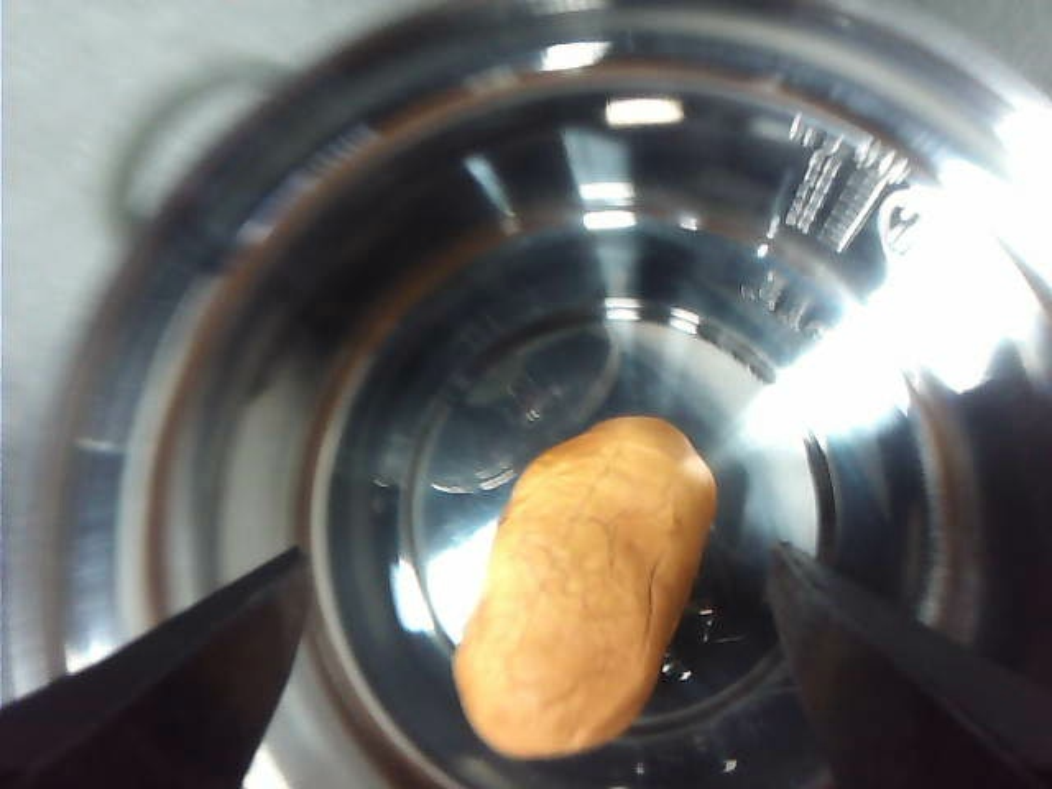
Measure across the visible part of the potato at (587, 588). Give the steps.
True size ≈ 4.7 cm
Edges: (489, 555), (678, 620)
Size in the image = √((678 − 489)² + (620 − 555)²) = 200 px
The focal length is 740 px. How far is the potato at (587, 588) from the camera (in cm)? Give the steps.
Distance = focal length × true size / size in the image = 740 × 4.7 / 200 = 17.4 cm
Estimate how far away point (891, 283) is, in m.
0.185
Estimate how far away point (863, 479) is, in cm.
22.1
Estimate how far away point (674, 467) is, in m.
0.177
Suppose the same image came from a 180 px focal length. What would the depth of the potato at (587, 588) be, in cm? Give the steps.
Distance = focal length × true size / size in the image = 180 × 4.7 / 200 = 4.2 cm
